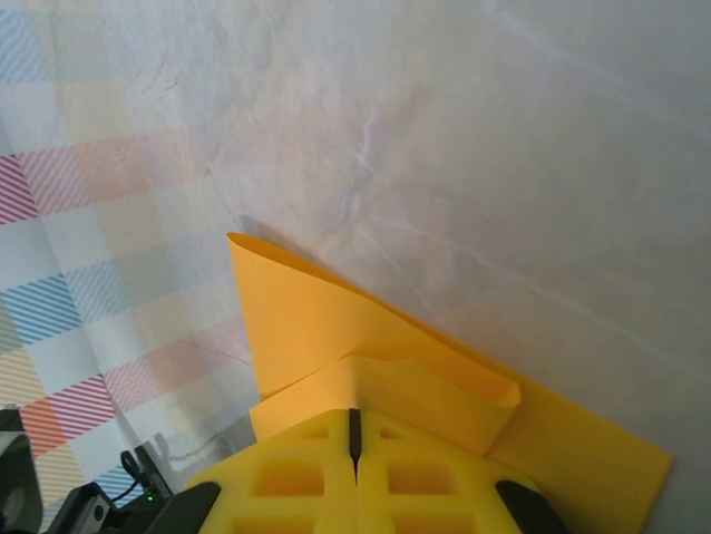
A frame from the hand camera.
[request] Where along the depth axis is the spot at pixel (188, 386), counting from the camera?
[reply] 0.22 m
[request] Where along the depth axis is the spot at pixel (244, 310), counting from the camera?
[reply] 0.11 m
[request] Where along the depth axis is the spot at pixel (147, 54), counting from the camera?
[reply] 0.12 m
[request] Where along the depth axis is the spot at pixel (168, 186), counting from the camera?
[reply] 0.14 m
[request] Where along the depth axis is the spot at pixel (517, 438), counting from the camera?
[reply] 0.07 m
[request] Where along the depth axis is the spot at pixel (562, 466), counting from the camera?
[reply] 0.06 m
